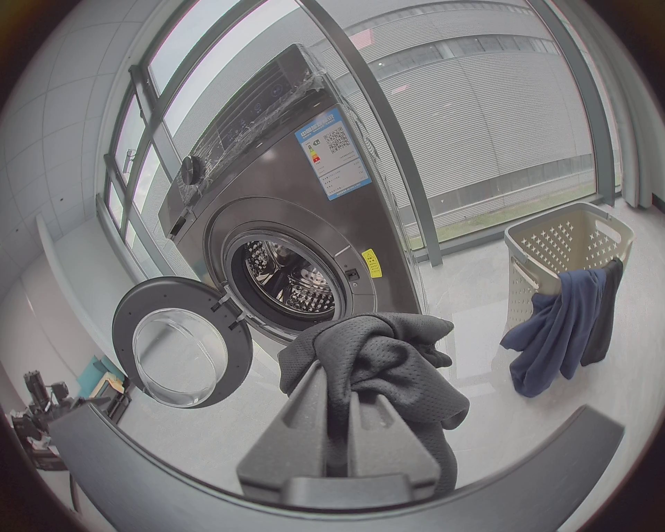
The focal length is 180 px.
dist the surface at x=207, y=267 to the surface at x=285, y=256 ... 34 cm
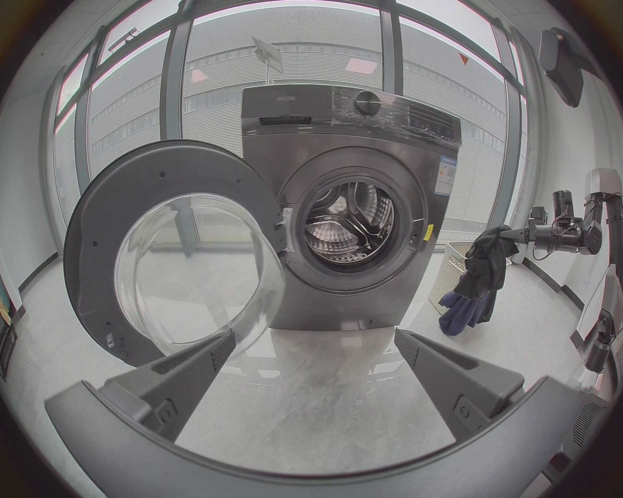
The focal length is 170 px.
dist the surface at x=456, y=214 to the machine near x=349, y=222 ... 133 cm
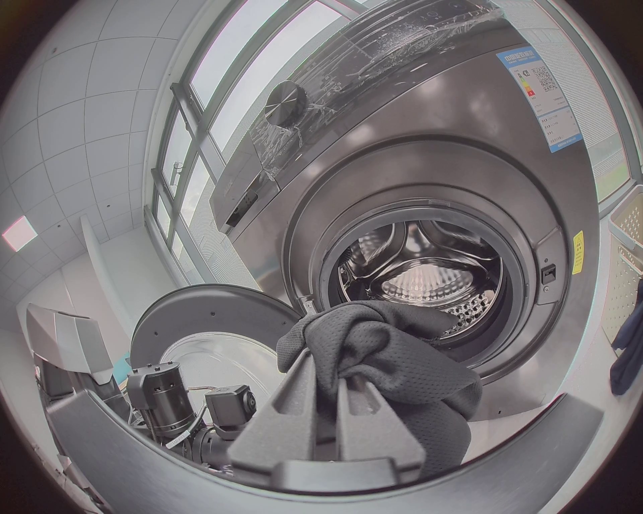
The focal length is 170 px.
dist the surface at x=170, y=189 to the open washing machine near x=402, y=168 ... 300 cm
